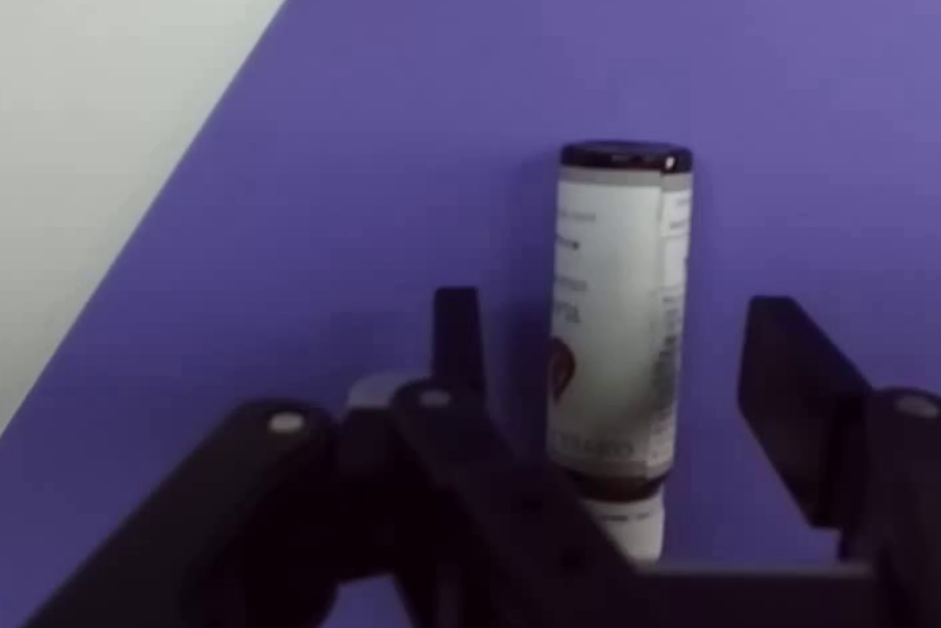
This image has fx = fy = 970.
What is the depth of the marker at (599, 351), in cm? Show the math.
True size ≈ 2.4 cm
Edge pixels: (552, 349), (680, 355)
Apparent size = √((680 - 552)² + (355 - 349)²) = 128 px
Distance = focal length · true size / apparent size = 970 · 2.4 / 128 = 18.2 cm
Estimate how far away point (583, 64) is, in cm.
18.6
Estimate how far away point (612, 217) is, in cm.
17.6
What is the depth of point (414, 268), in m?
0.20
